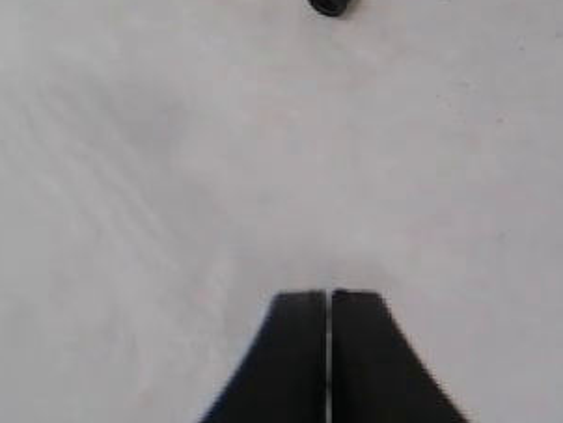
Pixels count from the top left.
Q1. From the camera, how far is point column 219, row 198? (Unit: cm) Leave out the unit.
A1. 37.3

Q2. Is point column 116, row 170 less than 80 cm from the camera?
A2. Yes.

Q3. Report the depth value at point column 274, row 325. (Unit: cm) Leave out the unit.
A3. 10.6

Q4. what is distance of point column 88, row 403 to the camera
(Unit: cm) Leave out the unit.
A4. 34.5

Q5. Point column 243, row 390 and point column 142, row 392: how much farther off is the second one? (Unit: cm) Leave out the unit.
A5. 25.5

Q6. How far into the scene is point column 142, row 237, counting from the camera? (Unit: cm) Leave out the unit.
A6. 36.5

